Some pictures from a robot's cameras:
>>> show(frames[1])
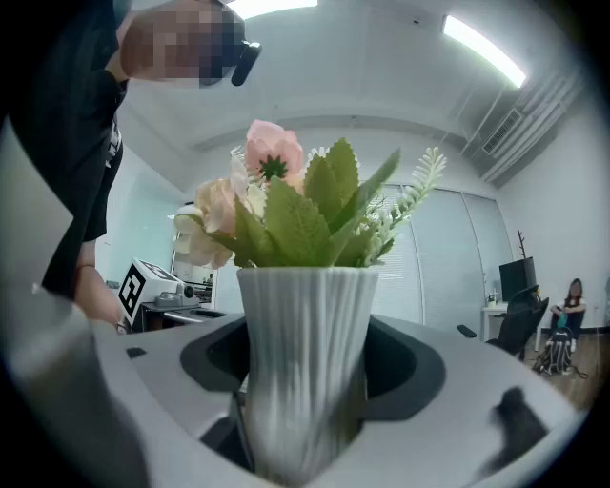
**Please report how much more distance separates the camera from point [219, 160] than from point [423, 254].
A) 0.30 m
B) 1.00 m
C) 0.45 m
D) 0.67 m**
D

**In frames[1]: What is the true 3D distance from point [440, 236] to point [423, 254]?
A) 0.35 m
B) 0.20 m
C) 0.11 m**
A

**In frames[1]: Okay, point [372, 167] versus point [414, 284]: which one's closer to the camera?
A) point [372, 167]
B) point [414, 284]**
B

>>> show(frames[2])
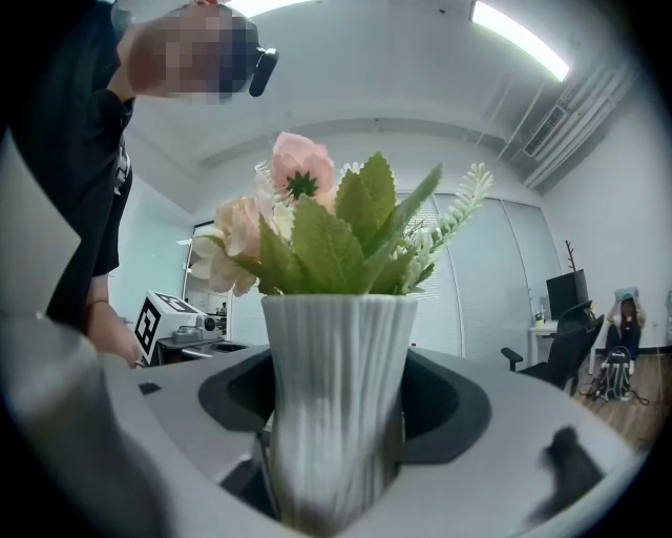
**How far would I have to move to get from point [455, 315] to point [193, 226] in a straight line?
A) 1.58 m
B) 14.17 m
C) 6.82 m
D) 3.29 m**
D

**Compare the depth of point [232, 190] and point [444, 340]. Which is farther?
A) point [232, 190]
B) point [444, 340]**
A

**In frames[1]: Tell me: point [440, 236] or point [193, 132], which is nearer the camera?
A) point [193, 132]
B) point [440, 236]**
B

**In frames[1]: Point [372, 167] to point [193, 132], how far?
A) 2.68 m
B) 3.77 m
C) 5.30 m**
A

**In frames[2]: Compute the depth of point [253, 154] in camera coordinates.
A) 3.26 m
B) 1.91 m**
B

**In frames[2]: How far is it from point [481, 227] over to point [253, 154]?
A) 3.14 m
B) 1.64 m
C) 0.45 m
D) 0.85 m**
A

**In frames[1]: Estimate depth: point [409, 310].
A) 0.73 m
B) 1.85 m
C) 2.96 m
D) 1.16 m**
D

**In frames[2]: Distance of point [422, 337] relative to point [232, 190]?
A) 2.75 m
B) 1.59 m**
A

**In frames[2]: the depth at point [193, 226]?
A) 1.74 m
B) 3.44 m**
A

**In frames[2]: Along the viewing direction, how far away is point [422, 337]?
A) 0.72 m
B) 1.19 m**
B

